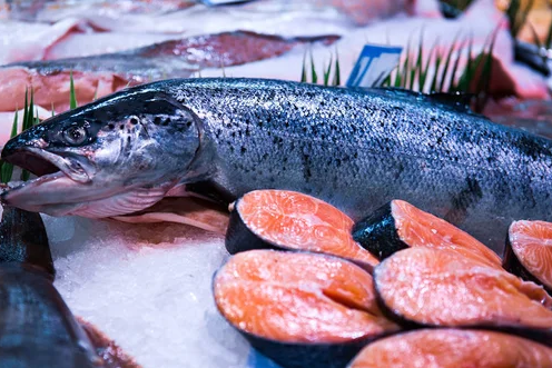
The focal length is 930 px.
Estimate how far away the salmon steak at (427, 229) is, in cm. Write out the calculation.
Endpoints: (353, 238), (489, 248)
Physical size ~ 9.5 cm
Apparent size = sqrt((489 - 353)**2 + (248 - 238)**2) = 136 px
Depth = focal length * physical size / apparent size = 930 * 9.5 / 136 = 65.0 cm
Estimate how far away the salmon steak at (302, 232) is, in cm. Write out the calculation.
Endpoints: (225, 243), (379, 261)
Physical size ~ 10.7 cm
Apparent size = sqrt((379 - 225)**2 + (261 - 243)**2) = 155 px
Depth = focal length * physical size / apparent size = 930 * 10.7 / 155 = 64.2 cm
